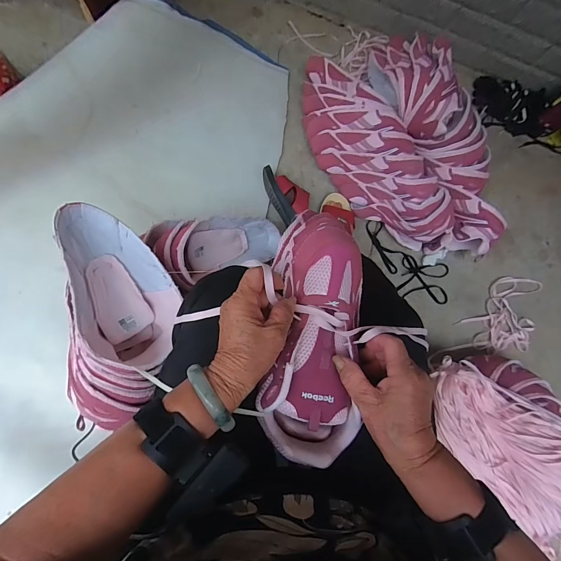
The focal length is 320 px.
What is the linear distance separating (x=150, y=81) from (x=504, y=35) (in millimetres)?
828

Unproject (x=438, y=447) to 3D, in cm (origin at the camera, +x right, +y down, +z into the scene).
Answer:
(14.1, 15.0, 28.5)

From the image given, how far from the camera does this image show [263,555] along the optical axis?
0.257 metres

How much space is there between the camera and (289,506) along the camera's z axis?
0.292 metres

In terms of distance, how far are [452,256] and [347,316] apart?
64.7cm

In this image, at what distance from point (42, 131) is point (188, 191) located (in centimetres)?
29.4

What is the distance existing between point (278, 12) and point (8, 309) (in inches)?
38.54

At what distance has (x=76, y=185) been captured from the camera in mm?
722

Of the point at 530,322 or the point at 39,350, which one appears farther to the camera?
the point at 530,322

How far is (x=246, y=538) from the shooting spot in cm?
26.6

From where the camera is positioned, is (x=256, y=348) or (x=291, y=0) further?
(x=291, y=0)

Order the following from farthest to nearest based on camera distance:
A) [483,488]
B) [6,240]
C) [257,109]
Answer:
[257,109], [6,240], [483,488]

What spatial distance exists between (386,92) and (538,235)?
0.560 meters

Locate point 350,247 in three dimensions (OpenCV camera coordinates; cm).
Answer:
(7.8, -3.7, 36.3)

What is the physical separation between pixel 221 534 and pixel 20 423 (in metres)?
0.644

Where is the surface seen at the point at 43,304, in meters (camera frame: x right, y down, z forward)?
(-0.530, 0.054, 0.726)

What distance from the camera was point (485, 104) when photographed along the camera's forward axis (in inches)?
35.25

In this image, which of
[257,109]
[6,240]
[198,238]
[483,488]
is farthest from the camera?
[257,109]

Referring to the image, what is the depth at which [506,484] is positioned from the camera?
60.3cm

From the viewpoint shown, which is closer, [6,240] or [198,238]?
[198,238]

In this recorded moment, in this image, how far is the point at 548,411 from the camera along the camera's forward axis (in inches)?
25.42

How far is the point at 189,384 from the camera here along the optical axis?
0.903ft

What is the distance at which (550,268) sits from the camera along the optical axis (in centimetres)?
87.7
